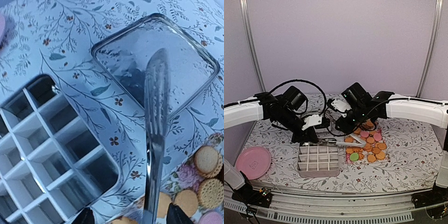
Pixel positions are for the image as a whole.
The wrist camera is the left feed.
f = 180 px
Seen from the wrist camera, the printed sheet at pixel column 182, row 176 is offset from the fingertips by 8.0 centimetres to the right.
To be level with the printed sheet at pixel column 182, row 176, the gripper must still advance 13.1 centimetres.
